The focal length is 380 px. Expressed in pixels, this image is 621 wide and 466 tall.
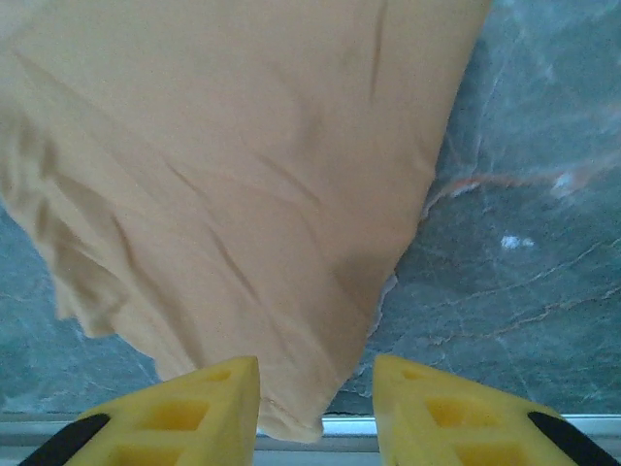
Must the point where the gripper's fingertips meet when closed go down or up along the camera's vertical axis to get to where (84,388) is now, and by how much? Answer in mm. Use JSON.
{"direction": "down", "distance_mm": 40}

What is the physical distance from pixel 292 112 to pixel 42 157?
97 millimetres

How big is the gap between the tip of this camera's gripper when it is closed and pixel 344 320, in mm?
33

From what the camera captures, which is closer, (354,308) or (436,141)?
(436,141)

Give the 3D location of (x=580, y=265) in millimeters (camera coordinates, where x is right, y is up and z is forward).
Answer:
(72, -10, 102)

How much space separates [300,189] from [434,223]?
0.040m

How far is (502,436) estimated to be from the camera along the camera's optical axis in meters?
0.058

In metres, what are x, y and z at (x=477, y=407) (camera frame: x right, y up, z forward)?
(0.030, -0.032, 0.069)

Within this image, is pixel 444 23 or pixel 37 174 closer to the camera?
pixel 444 23

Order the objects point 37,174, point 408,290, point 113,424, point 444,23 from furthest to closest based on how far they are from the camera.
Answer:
point 37,174, point 408,290, point 444,23, point 113,424

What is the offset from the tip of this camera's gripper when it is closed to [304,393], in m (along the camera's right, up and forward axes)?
(-0.004, -0.025, 0.045)

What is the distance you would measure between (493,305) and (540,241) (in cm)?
2.3

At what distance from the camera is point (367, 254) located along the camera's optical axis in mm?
115

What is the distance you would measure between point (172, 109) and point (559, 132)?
0.351 ft

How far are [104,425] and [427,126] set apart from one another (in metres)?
0.094

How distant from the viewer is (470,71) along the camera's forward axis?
9.3 cm

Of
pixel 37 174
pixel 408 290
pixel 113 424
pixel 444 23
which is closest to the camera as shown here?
pixel 113 424

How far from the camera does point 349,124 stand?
0.104 m

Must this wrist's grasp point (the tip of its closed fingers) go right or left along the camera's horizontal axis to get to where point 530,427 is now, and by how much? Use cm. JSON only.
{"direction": "right", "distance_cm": 3.4}

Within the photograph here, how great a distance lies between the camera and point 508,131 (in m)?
0.095

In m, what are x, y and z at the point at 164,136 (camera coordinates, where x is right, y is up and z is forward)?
(-0.047, 0.030, 0.120)

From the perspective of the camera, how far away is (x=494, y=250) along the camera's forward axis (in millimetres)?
106

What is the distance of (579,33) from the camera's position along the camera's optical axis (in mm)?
85

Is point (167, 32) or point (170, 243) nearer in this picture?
point (167, 32)

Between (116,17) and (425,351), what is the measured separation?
0.456ft

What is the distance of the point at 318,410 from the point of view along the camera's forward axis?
13.5 cm

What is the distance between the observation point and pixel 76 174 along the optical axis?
0.439ft
